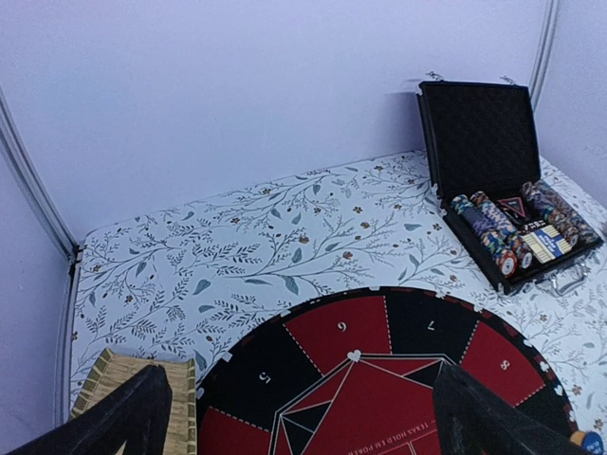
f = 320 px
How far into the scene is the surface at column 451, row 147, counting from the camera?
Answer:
52.0 cm
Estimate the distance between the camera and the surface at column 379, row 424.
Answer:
29.6 cm
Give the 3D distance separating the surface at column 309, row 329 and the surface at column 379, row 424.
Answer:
14.7 cm
